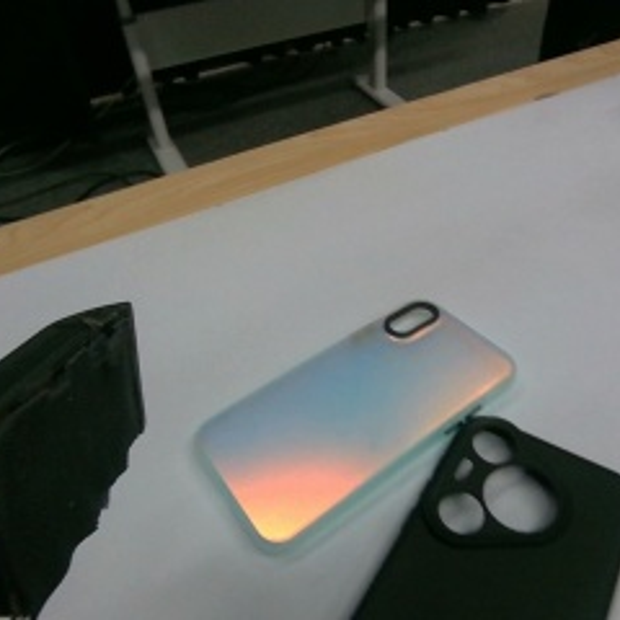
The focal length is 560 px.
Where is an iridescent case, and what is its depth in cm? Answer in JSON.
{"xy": [355, 432], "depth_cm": 26.0}
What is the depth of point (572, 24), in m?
1.466
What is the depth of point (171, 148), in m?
1.670
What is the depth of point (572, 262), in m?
0.341
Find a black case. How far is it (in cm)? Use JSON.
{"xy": [510, 525], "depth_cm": 22.6}
